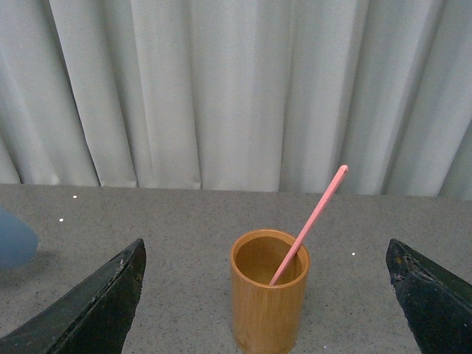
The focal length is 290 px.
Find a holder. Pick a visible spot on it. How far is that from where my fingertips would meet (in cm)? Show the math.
Where the fingertips would meet: pixel (259, 246), depth ~ 10.0 cm
Holder: pixel (269, 317), depth ~ 29.5 cm
Forward = object depth - fingertip depth = 29.5 - 10.0 = 19.5 cm
Right of the fingertips ~ 2.6 cm
Down from the fingertips ~ 11.6 cm
Straight-line distance = sqrt(forward**2 + right**2 + down**2) = sqrt(19.5**2 + 2.6**2 + 11.6**2) = 22.8 cm
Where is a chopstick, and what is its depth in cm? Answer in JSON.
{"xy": [309, 221], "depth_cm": 30.4}
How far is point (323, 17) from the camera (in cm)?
48.8
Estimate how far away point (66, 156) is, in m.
0.614
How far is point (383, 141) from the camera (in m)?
0.585
